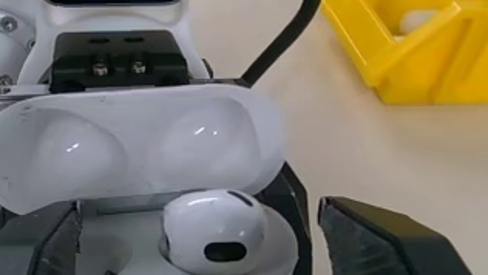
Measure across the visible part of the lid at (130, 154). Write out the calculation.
True size: about 1.9 cm
Endpoints: (125, 90), (134, 196)
Size in the image = sqrt((134 - 125)^2 + (196 - 90)^2) = 106 px
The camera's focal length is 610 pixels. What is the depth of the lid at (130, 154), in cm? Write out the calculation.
Depth = focal length * true size / size in the image = 610 * 1.9 / 106 = 10.9 cm
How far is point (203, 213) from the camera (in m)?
0.10
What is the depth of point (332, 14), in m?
0.41
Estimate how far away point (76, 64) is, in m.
0.15
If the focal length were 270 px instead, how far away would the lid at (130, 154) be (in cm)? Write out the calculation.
Depth = focal length * true size / size in the image = 270 * 1.9 / 106 = 4.8 cm
